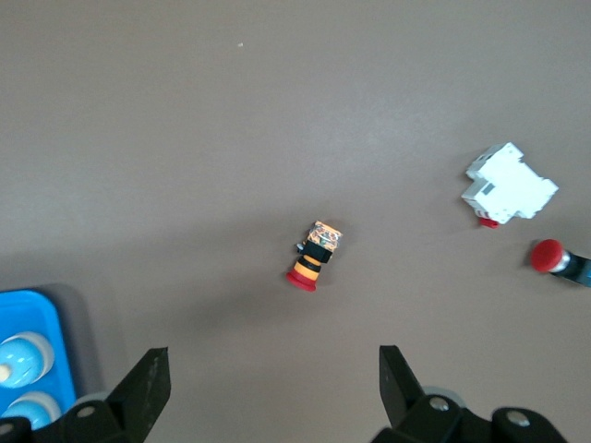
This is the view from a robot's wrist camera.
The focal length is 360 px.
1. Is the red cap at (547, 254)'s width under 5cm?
yep
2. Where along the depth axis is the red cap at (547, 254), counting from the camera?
Along the camera's viewing axis, the red cap at (547, 254) is 387mm out.
